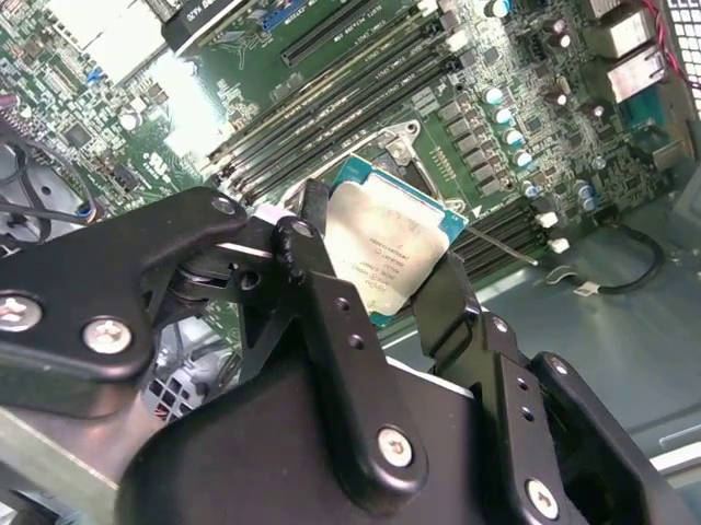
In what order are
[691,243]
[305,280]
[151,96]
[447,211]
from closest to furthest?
[305,280], [447,211], [691,243], [151,96]

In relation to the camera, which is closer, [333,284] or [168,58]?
[333,284]

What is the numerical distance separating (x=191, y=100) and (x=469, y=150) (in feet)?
0.52

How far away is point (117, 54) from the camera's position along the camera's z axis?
22.0cm

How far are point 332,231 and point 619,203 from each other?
21.7 cm

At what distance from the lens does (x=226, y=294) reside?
104mm

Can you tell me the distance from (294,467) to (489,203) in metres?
0.24

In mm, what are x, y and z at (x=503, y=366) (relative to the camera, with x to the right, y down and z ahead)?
(35, 24, 97)

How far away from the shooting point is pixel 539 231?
0.27 m

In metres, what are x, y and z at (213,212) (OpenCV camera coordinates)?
(-0.031, -0.011, 0.099)

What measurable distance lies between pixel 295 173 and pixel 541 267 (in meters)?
0.17

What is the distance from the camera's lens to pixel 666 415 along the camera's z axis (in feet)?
0.56

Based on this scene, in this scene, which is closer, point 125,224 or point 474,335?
point 125,224

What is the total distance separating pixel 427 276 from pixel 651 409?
0.12 metres

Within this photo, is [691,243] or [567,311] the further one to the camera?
[567,311]

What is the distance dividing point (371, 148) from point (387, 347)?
0.466 feet

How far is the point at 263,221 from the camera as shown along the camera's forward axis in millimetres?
118

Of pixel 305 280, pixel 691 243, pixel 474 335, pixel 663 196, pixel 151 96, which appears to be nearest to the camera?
pixel 305 280

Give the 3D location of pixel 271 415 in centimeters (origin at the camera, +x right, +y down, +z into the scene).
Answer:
(-1.2, 2.3, 6.5)

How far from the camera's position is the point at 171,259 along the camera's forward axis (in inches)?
3.31

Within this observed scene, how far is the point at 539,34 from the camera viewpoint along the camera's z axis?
0.722 ft

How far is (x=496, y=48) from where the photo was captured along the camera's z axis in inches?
8.88

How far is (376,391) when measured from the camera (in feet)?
0.23
